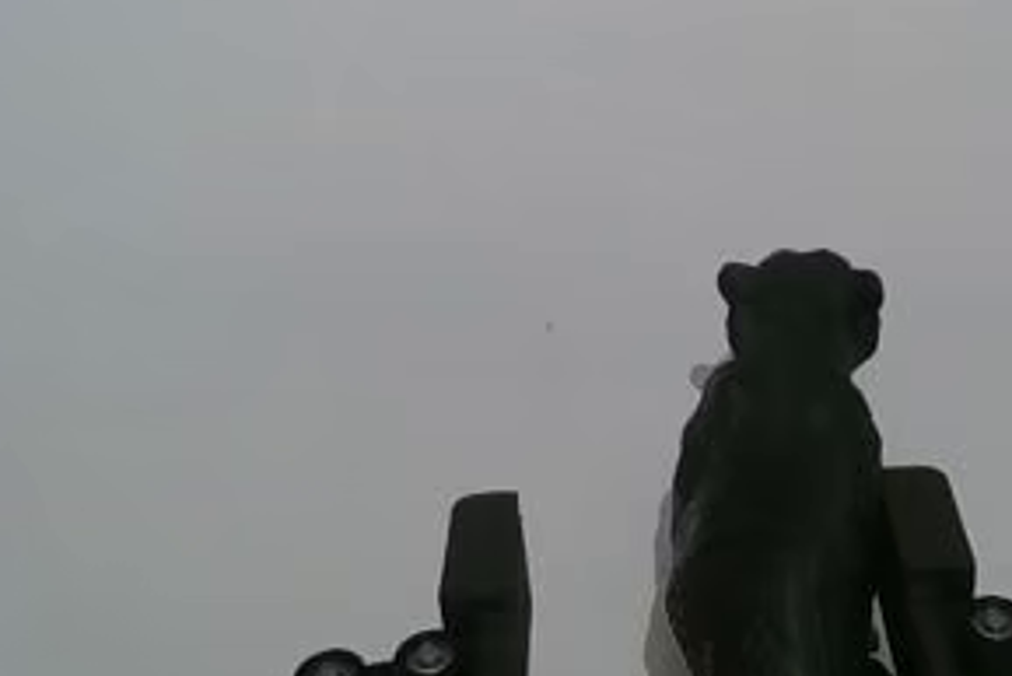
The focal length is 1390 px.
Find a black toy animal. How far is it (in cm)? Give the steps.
Pixel: (775, 502)
Edge pixels: (673, 546), (883, 534)
Size in the image = √((883 - 673)² + (546 - 534)²) = 210 px
Actual size ≈ 2.4 cm
Depth = focal length × actual size / size in the image = 1390 × 2.4 / 210 = 15.9 cm
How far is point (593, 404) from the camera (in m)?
0.206
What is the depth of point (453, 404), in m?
0.207
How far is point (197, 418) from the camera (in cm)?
20.7
